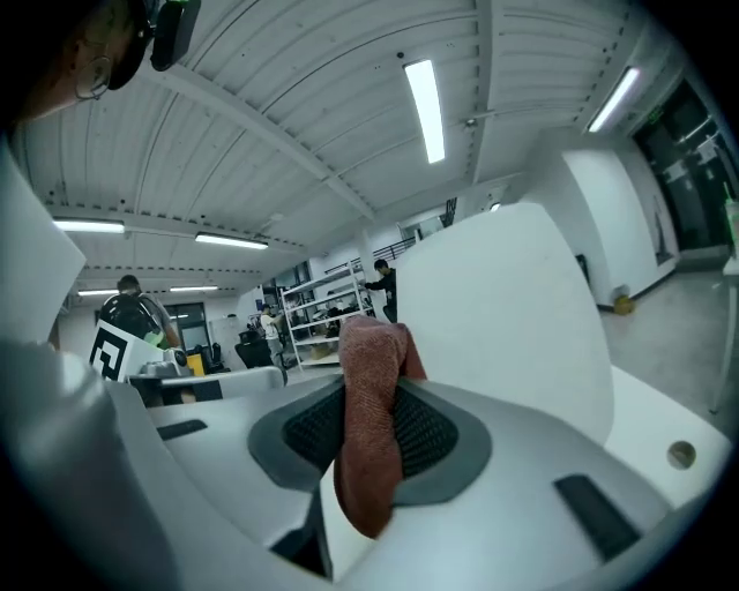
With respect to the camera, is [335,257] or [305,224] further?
[335,257]

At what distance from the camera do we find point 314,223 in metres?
3.200

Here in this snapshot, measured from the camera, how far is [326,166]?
1.876m

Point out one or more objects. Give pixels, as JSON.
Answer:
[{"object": "cloth", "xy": [372, 405]}, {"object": "lamp shade", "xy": [508, 313]}]

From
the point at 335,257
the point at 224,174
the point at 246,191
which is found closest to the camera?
the point at 224,174

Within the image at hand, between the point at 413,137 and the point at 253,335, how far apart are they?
3.317 metres

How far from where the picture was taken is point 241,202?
196.5 centimetres

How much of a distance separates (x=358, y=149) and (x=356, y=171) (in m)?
0.388

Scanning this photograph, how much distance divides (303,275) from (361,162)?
13.635 ft

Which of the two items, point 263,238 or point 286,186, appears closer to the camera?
point 286,186

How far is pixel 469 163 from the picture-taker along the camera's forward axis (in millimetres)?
2255

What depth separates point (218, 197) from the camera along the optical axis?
1.688 metres

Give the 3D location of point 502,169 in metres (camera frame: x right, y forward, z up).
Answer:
(2.405, 2.334, 2.243)

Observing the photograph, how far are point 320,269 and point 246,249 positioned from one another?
7.482 feet

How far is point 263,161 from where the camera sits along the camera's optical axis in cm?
149.3

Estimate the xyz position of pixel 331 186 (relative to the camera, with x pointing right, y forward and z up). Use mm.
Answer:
(-516, 2062, 1387)

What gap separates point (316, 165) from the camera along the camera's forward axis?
168.2cm

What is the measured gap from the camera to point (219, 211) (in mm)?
1925
